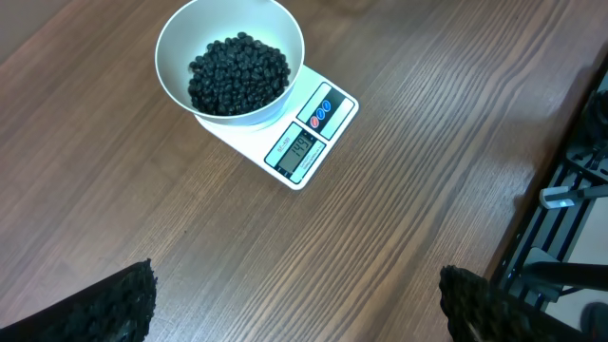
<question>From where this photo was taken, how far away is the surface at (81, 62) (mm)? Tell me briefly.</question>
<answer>454 mm or so.</answer>
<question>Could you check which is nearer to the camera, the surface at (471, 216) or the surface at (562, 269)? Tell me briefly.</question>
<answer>The surface at (562, 269).</answer>
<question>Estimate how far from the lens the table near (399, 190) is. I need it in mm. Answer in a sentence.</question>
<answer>That's 414 mm.</answer>
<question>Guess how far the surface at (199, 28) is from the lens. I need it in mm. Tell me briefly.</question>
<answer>Roughly 387 mm from the viewpoint.</answer>
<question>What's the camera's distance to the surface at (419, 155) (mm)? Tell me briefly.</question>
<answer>Around 427 mm.</answer>
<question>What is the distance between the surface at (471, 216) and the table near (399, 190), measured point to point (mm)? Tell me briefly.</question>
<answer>Somewhere around 101 mm.</answer>
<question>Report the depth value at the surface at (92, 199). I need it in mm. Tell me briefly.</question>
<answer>About 404 mm from the camera.</answer>
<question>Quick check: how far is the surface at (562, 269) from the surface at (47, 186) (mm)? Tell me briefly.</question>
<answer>Estimated: 644 mm.</answer>
